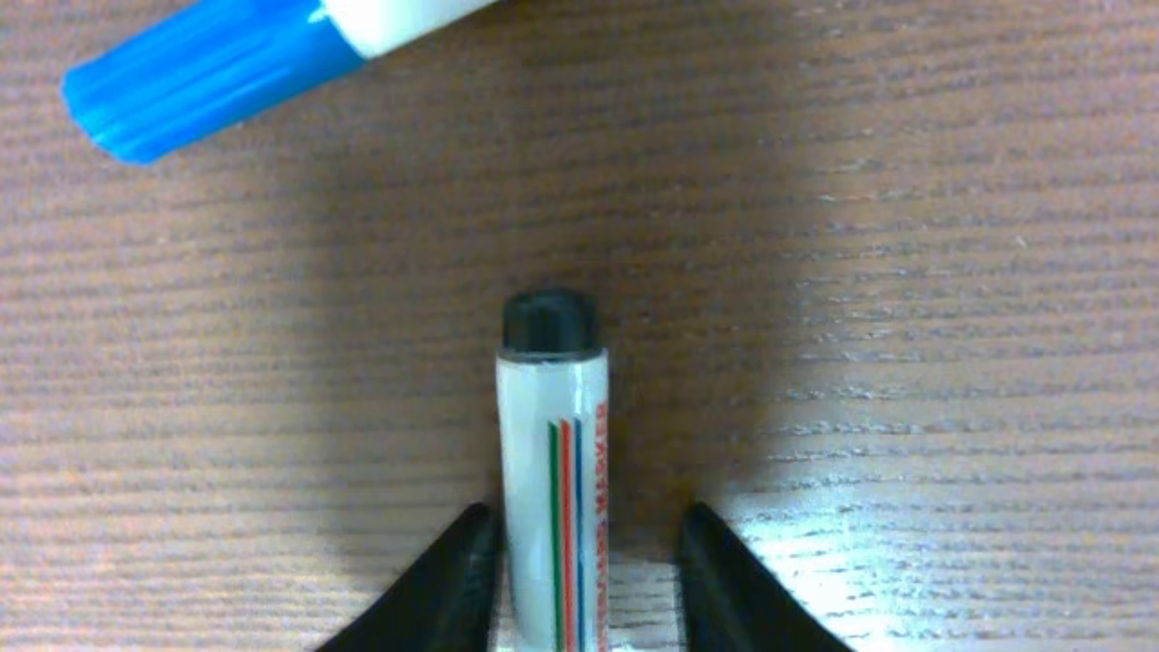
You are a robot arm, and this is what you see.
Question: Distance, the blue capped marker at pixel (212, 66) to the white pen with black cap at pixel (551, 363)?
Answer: 6.2 cm

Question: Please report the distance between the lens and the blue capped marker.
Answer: 7.9 cm

